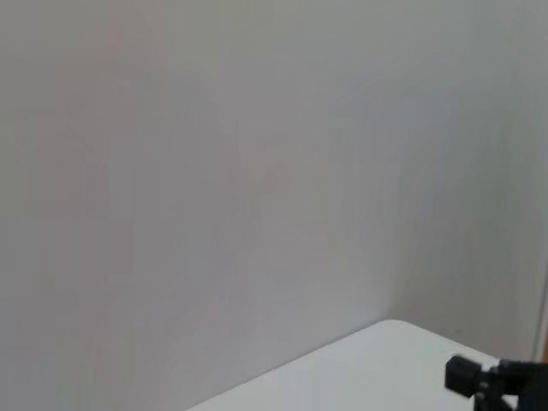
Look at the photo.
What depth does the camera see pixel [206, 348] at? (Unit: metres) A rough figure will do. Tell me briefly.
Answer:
Close to 0.50 m.
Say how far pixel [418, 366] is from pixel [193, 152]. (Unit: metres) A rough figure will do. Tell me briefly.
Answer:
About 0.37 m apart.
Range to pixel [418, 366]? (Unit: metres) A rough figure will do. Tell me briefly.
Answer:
Somewhere near 0.60 m.
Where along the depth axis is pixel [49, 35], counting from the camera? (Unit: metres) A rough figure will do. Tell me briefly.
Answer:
I'd estimate 0.35 m.
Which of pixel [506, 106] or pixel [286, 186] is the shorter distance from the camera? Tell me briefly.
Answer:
Pixel [286, 186] is closer.
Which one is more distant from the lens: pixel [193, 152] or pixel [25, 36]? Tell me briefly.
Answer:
That would be pixel [193, 152].
